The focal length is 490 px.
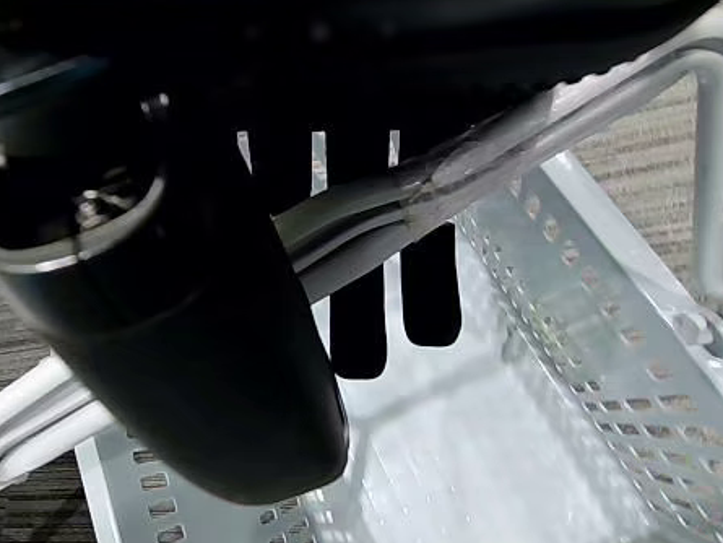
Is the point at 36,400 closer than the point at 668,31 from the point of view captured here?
No

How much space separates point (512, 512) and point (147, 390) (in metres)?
0.421

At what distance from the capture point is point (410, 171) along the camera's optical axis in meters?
0.091

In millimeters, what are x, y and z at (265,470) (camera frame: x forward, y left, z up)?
(77, 16, -32)

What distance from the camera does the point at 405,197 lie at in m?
0.092

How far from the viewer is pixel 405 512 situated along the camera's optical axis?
0.418 meters

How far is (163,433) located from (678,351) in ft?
0.673

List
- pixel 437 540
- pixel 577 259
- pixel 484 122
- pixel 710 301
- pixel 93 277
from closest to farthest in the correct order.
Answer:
pixel 93 277 → pixel 484 122 → pixel 710 301 → pixel 577 259 → pixel 437 540

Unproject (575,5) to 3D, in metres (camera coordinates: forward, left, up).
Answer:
(0.059, -0.024, 0.031)

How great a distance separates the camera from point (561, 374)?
0.419 meters

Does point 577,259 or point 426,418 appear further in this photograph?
point 426,418

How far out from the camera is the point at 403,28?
5.7 centimetres

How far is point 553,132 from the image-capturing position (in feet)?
0.315

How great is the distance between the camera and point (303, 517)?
35.0 centimetres

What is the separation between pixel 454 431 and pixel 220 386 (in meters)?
0.407

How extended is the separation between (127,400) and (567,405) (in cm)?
42.5

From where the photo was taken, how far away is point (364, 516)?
1.387ft

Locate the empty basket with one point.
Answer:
(484,493)
